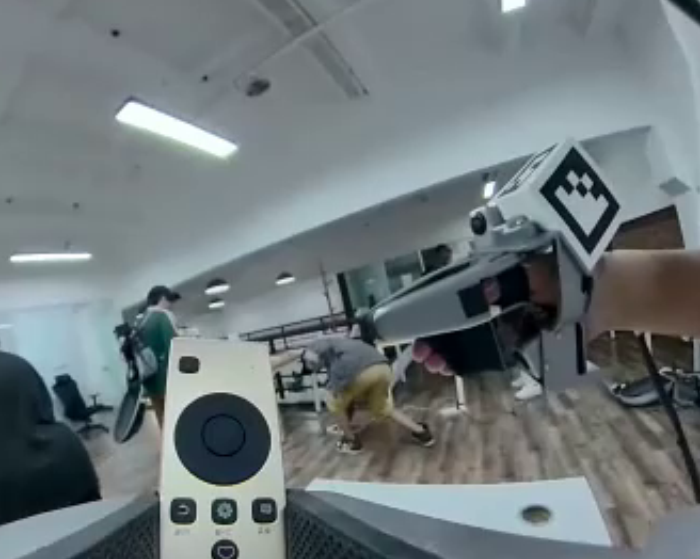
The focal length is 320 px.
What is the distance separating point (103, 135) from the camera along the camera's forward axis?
2788mm

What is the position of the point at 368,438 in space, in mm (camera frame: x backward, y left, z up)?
(-2728, -225, -1373)

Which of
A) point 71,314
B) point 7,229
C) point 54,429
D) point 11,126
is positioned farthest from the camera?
point 71,314

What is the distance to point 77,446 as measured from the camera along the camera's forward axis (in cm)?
70.4

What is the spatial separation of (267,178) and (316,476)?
3.395m

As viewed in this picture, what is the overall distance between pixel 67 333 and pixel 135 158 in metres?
3.221

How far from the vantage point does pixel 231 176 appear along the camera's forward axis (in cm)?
413.0

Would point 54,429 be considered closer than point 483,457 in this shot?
Yes

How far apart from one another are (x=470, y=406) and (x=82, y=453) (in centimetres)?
314.3

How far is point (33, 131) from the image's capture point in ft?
6.974

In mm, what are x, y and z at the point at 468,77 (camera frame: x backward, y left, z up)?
(-3317, -1318, 2050)

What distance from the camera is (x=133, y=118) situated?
1827mm

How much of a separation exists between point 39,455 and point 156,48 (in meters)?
3.065

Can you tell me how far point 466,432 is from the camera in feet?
8.289

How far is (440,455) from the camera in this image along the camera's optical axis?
222.7cm

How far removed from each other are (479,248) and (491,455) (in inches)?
92.23

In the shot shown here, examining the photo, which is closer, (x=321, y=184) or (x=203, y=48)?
(x=203, y=48)

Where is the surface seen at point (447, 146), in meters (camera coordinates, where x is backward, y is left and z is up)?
(-3.416, -1.022, 1.338)

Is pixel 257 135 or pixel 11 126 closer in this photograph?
pixel 11 126

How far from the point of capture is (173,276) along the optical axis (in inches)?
177.74

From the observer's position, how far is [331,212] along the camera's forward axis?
12.331 feet

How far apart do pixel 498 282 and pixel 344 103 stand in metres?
3.984

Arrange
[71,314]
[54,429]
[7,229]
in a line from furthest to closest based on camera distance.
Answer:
[71,314] > [7,229] > [54,429]
